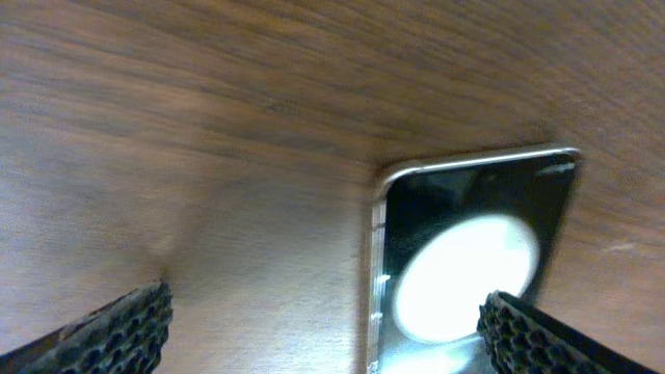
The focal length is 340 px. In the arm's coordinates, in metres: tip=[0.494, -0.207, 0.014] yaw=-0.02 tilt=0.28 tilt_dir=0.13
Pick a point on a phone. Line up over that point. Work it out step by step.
Phone: pixel (468, 211)
Going straight down, the gripper lands at: (312, 259)
Gap right in the image ~ 0.051 m
Gap up in the image ~ 0.017 m
Image right, in the arm's axes = (cos(yaw), sin(yaw)) = (cos(-0.02), sin(-0.02)) = (1.000, -0.020)
Image up, in the arm's axes = (-sin(yaw), cos(yaw)) = (0.020, 1.000)
Move = gap right * image right + gap up * image up = 0.051 * (1.000, -0.020) + 0.017 * (0.020, 1.000) = (0.051, 0.016) m
Goal = tip + move = (0.494, -0.207) + (0.051, 0.016) = (0.545, -0.191) m
Length of the move = sqrt(0.051**2 + 0.016**2) = 0.053 m
Lined up before the move (within 0.02 m)? 0.053 >= 0.02, so no
